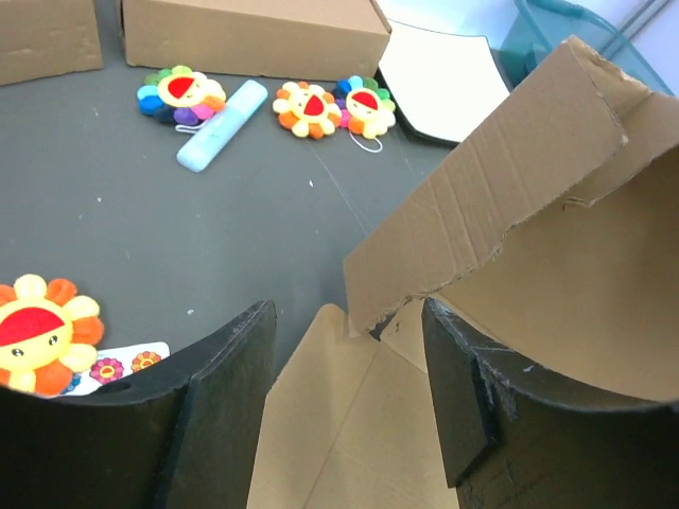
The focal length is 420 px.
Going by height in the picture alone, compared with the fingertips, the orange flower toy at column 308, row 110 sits higher.
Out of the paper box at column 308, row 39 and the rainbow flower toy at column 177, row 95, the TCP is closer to the rainbow flower toy.
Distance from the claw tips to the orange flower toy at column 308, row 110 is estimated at 29.4 cm.
